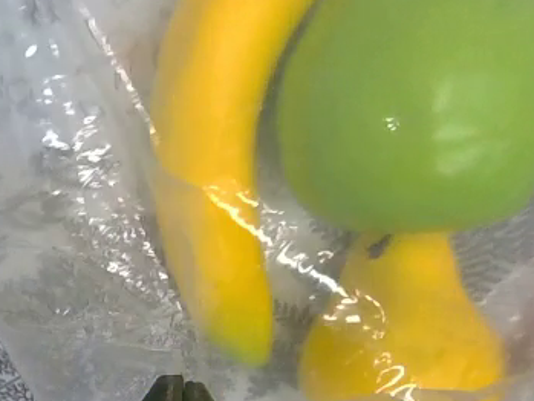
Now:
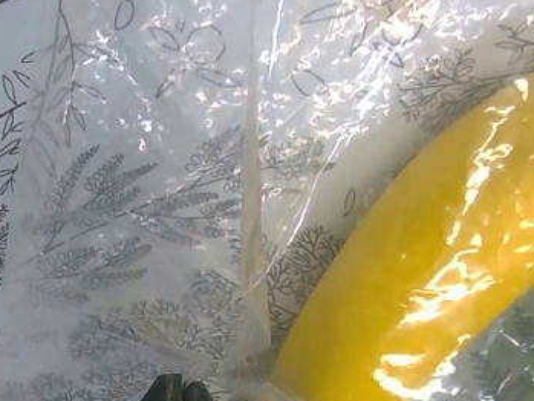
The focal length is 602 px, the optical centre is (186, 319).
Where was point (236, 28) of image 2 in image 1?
[36, 80]
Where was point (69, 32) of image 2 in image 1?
out of view
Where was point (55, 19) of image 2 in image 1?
out of view
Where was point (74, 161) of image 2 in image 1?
out of view
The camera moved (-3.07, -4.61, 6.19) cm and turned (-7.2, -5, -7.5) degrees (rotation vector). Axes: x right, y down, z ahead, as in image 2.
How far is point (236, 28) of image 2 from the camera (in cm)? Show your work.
Same point in image 1: (36, 80)
Lens distortion: small
Without the rotation = (36, 80) rotated by (7.2, 5, 7.5) degrees = (122, -23)
Parallax in x = 122 - 236 = -114 px
Pixels from centre = 122 - 186 = -64 px
Depth = (focal length * move right - pixels from centre * move ahead) / parallax = (602 * (-3.07) - (-64) * 6.19) / (-114) = (-1848.14 - (-396.16)) / (-114) = -1451.98 / (-114) = 12.7 cm
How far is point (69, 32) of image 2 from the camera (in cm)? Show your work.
Same point in image 1: out of view, so can't triangulate
Depth by eye ~ 12.5 cm
